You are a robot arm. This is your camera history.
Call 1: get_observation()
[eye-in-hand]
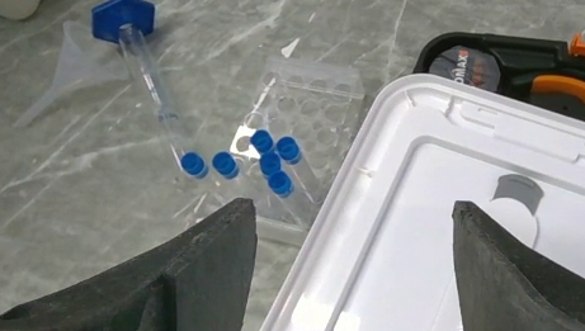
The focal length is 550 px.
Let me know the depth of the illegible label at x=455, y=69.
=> 39.6 cm.
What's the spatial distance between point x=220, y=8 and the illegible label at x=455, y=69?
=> 23.3 cm.
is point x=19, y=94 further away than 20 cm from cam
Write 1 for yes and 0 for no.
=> 1
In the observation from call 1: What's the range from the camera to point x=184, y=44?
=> 50.7 cm.
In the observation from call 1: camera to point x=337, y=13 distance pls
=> 48.1 cm.
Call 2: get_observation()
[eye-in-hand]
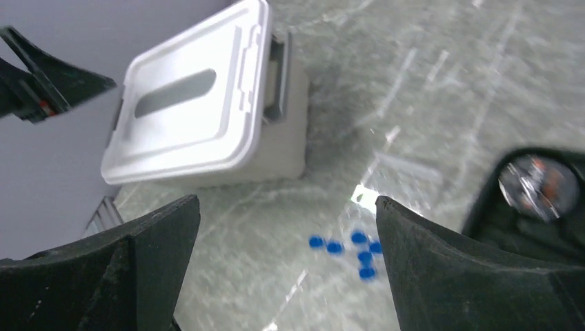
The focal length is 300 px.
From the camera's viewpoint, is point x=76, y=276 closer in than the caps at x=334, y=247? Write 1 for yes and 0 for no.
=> 1
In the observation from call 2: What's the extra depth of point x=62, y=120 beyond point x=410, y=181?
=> 23.9 cm.
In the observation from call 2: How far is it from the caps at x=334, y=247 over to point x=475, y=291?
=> 22.3 cm.
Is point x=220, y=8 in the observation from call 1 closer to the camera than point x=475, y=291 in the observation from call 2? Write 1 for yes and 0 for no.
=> 0
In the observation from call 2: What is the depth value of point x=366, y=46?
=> 43.5 cm.
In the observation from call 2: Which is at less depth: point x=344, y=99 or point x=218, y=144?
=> Point x=218, y=144.
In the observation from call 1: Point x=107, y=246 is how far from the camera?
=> 44.0 cm.
